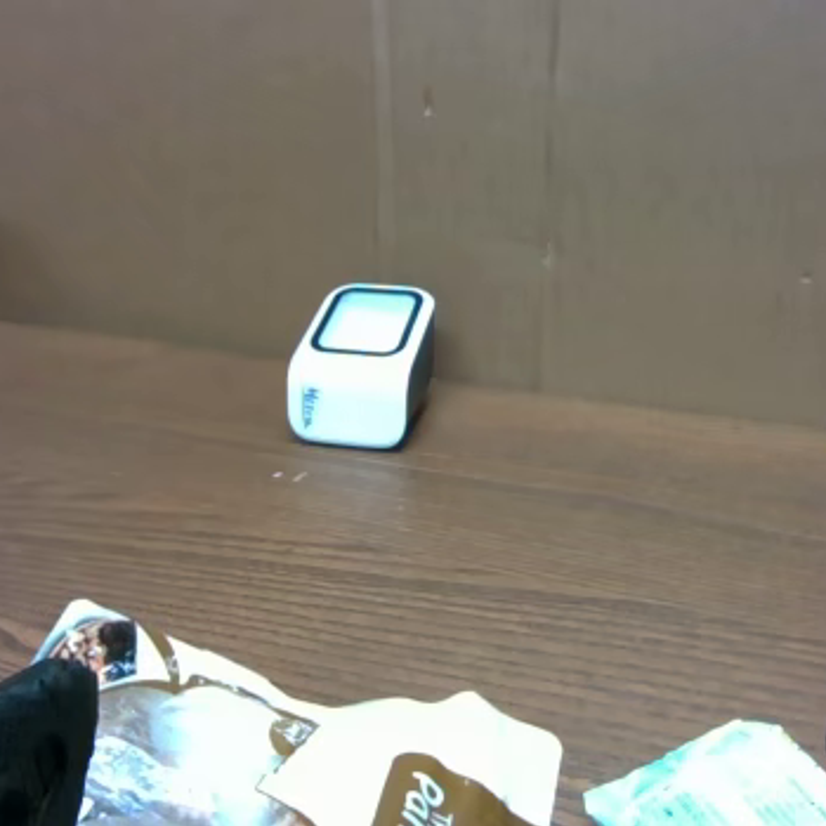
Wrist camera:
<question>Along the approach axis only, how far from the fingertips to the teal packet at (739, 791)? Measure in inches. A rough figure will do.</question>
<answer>5 in</answer>
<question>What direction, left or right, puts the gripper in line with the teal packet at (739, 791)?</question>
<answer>right</answer>
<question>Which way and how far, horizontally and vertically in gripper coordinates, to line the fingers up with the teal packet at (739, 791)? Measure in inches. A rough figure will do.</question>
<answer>right 4 in and down 6 in</answer>
